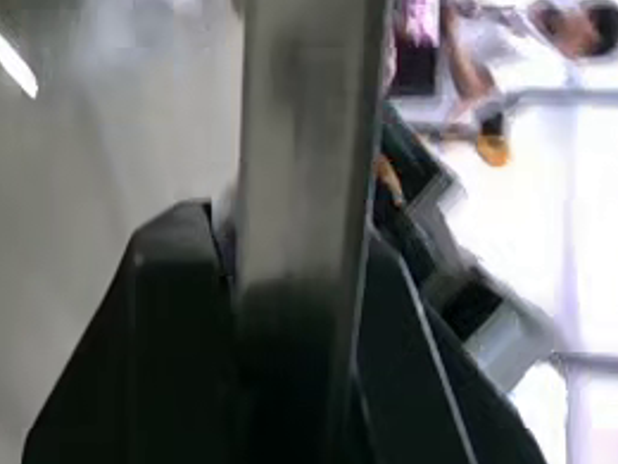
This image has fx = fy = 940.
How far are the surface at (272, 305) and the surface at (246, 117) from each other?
1.2 cm
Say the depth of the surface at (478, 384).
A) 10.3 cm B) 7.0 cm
B
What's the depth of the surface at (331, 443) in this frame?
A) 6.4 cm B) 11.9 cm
A
